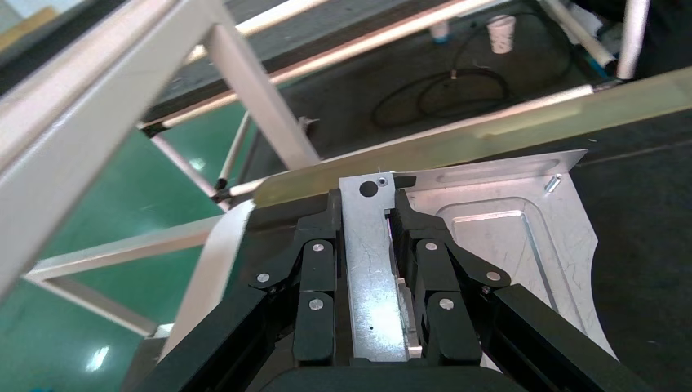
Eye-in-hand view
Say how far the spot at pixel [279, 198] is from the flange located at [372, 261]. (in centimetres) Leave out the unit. 20.9
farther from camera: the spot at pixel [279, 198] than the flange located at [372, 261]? yep
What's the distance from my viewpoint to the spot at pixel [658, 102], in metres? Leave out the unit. 0.250
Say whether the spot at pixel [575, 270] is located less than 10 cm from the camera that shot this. nope
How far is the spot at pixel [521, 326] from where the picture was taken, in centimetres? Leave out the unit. 9.1
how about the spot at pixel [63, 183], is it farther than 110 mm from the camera yep
